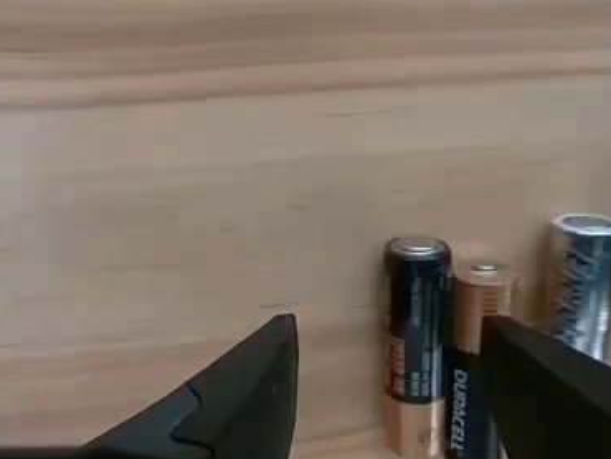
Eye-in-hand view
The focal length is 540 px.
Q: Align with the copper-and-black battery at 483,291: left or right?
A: right
